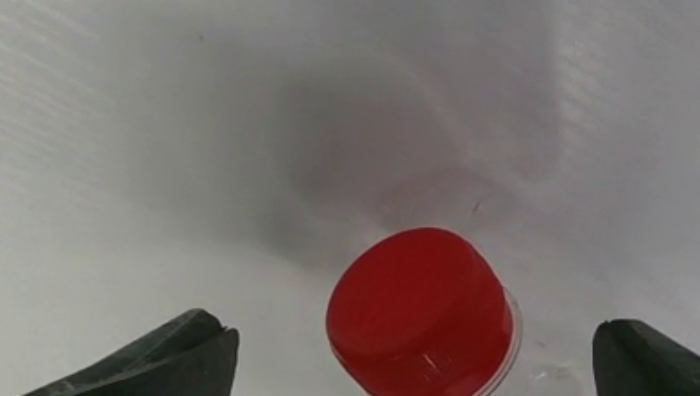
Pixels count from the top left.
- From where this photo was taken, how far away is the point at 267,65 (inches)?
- 5.7 in
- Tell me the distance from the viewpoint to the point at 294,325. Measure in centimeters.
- 19.0 cm
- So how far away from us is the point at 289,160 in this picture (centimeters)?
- 16.0 cm
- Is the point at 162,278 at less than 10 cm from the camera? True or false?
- False
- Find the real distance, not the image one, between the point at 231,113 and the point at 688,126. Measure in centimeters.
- 9.3 cm
